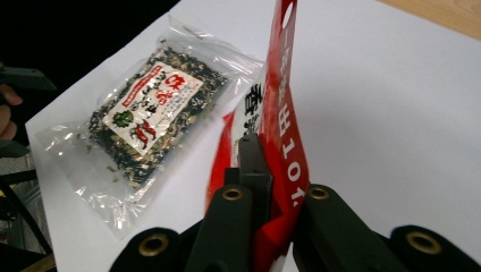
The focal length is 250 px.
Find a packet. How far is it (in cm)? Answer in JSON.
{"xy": [114, 150], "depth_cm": 31.9}
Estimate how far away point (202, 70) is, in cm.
33.3
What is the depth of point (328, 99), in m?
0.271
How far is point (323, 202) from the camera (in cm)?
7.0
